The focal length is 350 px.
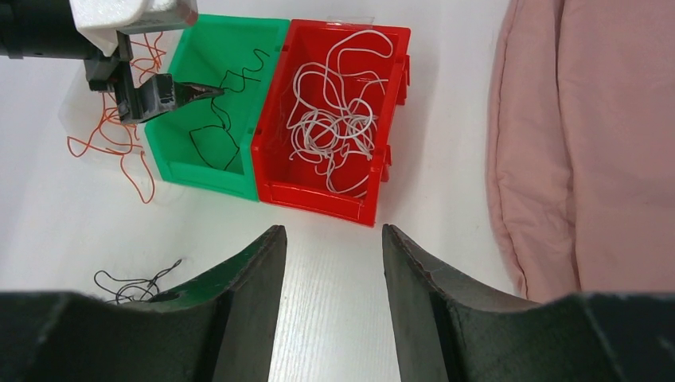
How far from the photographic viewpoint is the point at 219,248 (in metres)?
0.38

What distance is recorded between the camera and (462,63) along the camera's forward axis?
37.5cm

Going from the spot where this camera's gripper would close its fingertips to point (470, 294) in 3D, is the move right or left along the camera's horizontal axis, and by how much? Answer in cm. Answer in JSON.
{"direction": "right", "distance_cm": 3.1}

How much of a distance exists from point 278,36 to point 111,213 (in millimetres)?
295

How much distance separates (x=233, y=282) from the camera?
0.09 meters

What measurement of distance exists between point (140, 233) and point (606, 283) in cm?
47.1

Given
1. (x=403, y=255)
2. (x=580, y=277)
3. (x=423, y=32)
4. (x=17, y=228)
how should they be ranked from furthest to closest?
(x=17, y=228) > (x=423, y=32) > (x=580, y=277) > (x=403, y=255)

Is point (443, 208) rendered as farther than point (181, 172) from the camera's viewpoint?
No

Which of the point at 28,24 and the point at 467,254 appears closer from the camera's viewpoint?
the point at 28,24

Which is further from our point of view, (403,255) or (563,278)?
(563,278)

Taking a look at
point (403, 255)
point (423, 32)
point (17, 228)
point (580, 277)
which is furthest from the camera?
point (17, 228)

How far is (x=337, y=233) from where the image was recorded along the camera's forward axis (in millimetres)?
354

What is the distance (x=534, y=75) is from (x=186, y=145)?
37.5 cm

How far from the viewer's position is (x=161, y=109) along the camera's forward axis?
22.7cm

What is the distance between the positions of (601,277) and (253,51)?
40.5 centimetres

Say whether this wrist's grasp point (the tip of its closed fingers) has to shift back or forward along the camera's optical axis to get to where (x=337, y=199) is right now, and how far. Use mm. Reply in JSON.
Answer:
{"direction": "forward", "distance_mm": 167}

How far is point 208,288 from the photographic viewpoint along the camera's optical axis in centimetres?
8.0

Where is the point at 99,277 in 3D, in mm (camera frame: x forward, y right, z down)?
(400, -278, 100)

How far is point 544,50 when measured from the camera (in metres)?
0.34

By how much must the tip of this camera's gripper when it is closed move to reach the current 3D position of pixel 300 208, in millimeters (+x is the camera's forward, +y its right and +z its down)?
(185, -33, -1)

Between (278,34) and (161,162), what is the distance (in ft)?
0.59

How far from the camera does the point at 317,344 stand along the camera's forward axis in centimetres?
33.0

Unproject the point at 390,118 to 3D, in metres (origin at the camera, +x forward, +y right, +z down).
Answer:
(0.293, 0.047, -0.062)

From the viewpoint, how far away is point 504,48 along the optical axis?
360 millimetres

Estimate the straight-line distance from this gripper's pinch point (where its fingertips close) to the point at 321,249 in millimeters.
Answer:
208

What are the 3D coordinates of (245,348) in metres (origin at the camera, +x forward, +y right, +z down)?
(0.082, -0.022, 0.038)

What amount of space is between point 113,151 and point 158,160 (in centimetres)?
12.1
